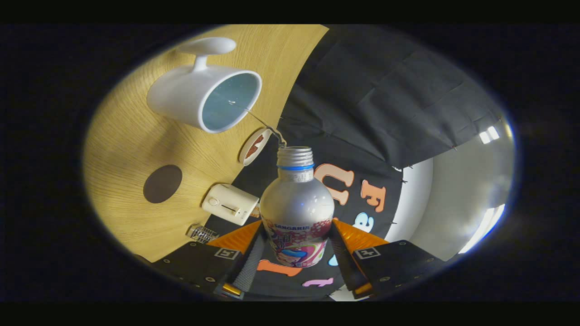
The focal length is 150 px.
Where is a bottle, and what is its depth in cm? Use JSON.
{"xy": [297, 203], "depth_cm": 10.3}
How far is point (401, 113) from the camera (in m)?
0.62
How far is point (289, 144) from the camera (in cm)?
98.5
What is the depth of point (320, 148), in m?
1.00
